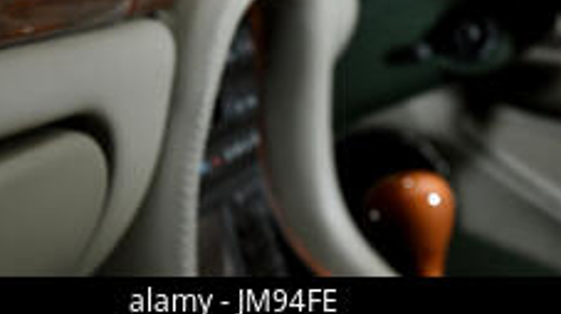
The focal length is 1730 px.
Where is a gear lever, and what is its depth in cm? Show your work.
Position in the image: (416, 216)
Opposite edges: (394, 174), (443, 268)
Size in the image = sqrt((443 - 394)^2 + (268 - 174)^2) = 106 px
Actual size: about 6.6 cm
Depth = focal length * actual size / size in the image = 1730 * 6.6 / 106 = 107.7 cm
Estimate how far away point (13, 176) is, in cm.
83.1
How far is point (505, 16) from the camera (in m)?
1.379
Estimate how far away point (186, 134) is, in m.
0.973
